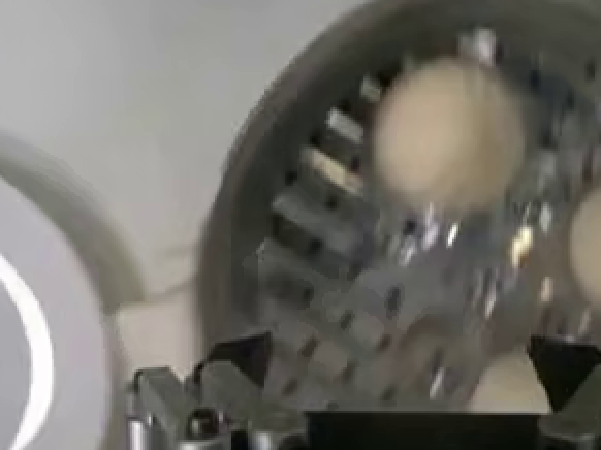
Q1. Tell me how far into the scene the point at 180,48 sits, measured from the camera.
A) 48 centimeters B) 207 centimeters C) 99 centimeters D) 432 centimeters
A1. A) 48 centimeters

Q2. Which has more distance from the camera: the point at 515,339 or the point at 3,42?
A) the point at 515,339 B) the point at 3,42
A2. B) the point at 3,42

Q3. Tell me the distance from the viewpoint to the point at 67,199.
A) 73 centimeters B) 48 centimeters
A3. B) 48 centimeters

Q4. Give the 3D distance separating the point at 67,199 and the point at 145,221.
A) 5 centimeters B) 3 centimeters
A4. A) 5 centimeters

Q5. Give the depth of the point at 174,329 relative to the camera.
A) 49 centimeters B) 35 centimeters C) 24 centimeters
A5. A) 49 centimeters

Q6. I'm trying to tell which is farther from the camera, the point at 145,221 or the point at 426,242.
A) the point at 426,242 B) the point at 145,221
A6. B) the point at 145,221

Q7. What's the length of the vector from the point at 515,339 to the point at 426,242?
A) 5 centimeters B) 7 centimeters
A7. B) 7 centimeters

